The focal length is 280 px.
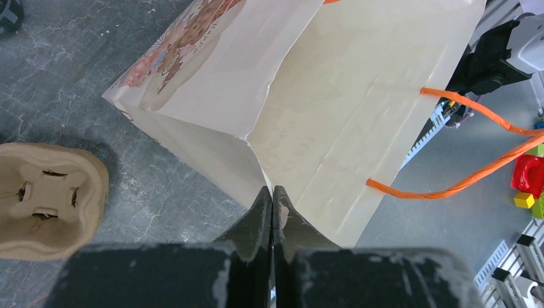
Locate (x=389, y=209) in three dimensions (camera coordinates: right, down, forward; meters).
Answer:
(0.207, 0.100, 0.506)

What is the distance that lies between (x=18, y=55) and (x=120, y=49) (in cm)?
9.9

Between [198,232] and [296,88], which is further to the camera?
[198,232]

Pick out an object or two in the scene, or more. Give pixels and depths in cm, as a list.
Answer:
- paper bag [321, 96]: 26.1 cm

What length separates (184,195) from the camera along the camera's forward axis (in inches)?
14.63

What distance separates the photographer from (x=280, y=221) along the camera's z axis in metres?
0.093

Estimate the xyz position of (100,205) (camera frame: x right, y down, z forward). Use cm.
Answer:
(-17.6, 5.1, 27.5)

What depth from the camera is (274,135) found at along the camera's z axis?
261mm

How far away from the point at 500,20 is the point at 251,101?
740 millimetres

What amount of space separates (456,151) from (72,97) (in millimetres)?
658

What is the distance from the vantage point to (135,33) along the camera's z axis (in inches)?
13.33

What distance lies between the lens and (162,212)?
0.362 m

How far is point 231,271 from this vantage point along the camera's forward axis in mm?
33

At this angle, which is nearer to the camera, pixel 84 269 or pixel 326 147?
pixel 84 269

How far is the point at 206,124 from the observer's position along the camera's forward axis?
5.15 inches

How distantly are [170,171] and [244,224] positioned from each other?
0.300m

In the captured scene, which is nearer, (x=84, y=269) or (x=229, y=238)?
(x=84, y=269)

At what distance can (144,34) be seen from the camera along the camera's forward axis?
0.342 metres
